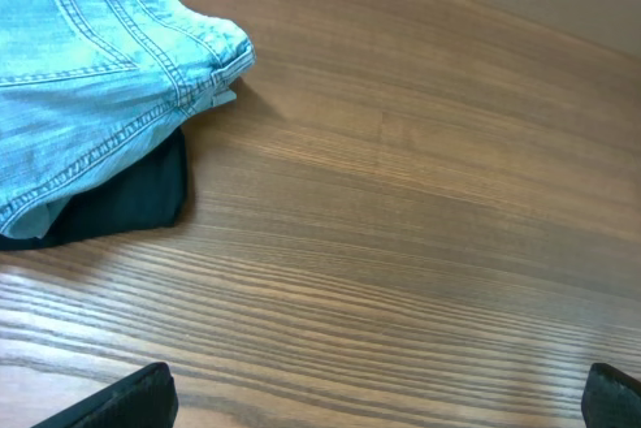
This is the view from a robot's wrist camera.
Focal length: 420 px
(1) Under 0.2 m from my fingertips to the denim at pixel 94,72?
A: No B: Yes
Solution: A
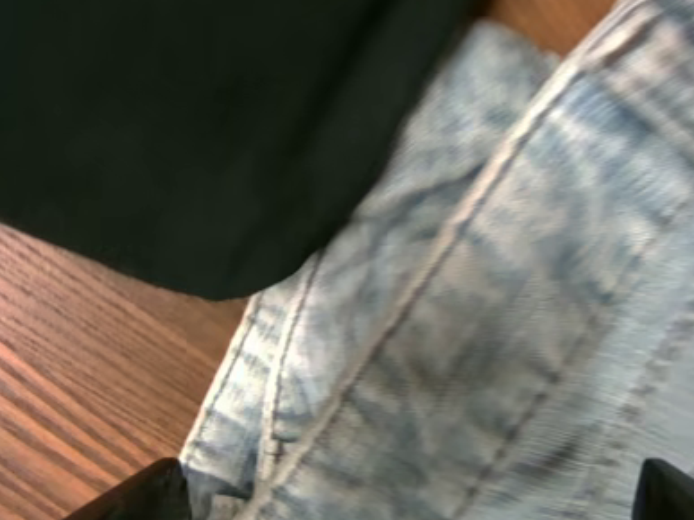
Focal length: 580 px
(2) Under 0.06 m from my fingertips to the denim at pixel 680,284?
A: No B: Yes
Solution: A
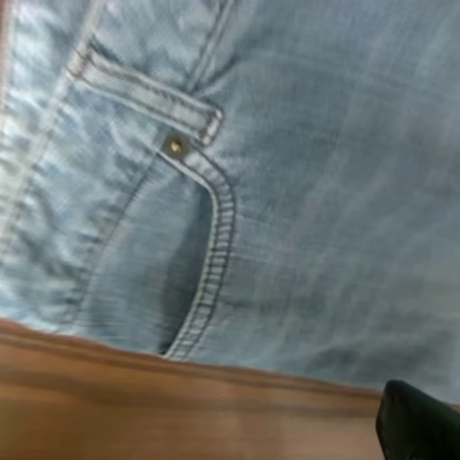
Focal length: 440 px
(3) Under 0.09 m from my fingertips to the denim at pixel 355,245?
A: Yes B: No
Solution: B
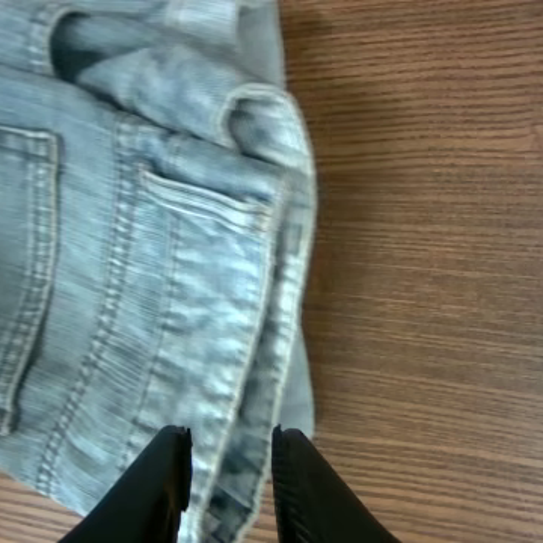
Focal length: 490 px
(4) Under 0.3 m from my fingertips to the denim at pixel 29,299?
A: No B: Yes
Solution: B
